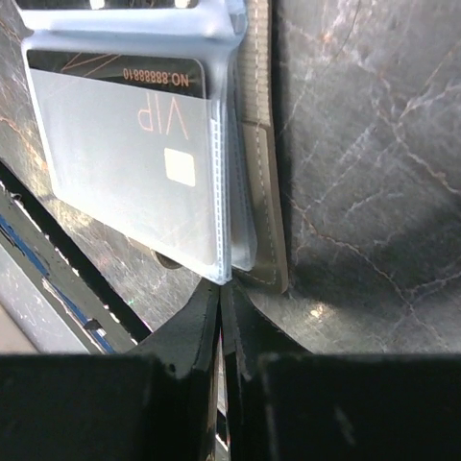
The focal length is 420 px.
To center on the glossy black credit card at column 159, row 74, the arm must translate left.
